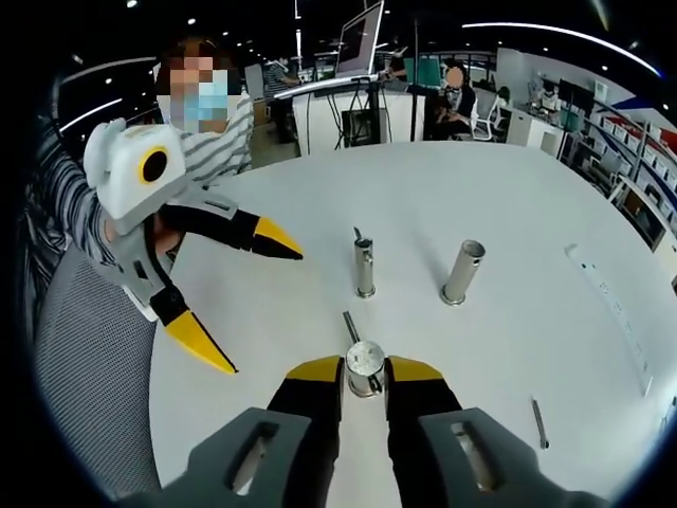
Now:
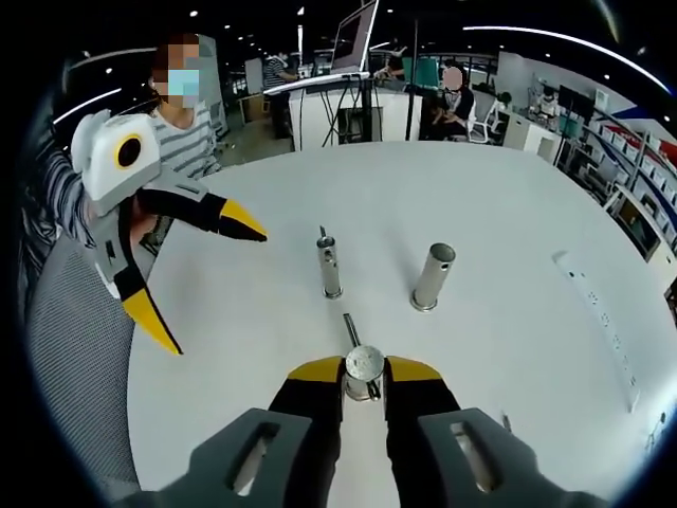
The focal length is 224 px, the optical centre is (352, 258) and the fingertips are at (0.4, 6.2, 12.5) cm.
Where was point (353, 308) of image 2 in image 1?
[387, 306]
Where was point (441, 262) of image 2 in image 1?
[473, 257]
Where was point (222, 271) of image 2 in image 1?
[248, 278]
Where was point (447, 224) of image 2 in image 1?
[464, 222]
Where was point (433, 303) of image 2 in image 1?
[461, 297]
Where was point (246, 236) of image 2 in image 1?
[282, 254]
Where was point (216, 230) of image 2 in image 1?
[248, 248]
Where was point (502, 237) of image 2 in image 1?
[518, 233]
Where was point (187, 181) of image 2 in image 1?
[216, 196]
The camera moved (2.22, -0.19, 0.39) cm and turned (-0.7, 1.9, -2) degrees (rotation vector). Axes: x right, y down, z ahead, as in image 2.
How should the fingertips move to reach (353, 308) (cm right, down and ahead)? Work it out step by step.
In image 1: (387, 306)
Lens distortion: small
Corrected for the turn = (387, 306) rotated by (0.7, -1.9, 2) degrees = (378, 304)
Parallax in x = 378 - 353 = 25 px
Pixels from centre = 378 - 352 = 26 px
Depth = (focal length * move right - pixels from centre * move ahead) / parallax = (224 * 2.22 - 26 * 0.39) / 25 = (497.28 - 10.14) / 25 = 487.14 / 25 = 19.5 cm
Right of the camera = (x - centre x) * depth / focal length = (353 - 352) * 19.5 / 224 = 0.1 cm
Down from the camera = (y - centre y) * depth / focal length = (308 - 258) * 19.5 / 224 = 4.4 cm
From the fingertips = (right, down, depth) - fingertips = (0.1, 4.4, 19.5) - (0.4, 6.2, 12.5) = (-0.3, -1.8, 7.0) cm
Between the fingers? no
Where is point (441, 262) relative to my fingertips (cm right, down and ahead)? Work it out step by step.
In image 1: (473, 257)
Lens distortion: too large to triangulate
Depth by eye ≈ 14.7 cm
Right of the camera ≈ 6.2 cm
Down from the camera ≈ 0.2 cm
From the fingertips = (right, down, depth) - fingertips = (6.2, 0.2, 14.7) - (0.4, 6.2, 12.5) = (5.8, -6.0, 2.2) cm
Between the fingers? no
